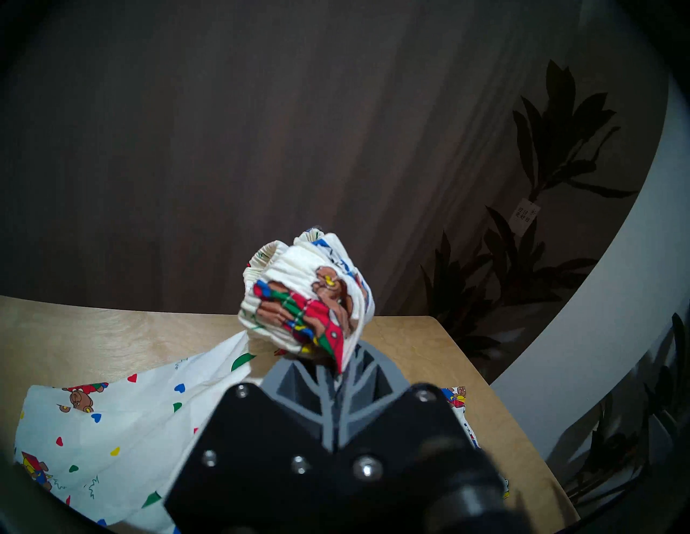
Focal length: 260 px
- viewer distance to the pants seen at (306, 297): 0.101 meters
- farthest of the spot at (270, 215) and the spot at (318, 351): The spot at (270, 215)
- the spot at (595, 190) depth (from camera): 0.719 meters
- less depth (the spot at (361, 170) vs the spot at (281, 78)): The spot at (281, 78)
- the spot at (400, 392) camera depth: 0.080 meters
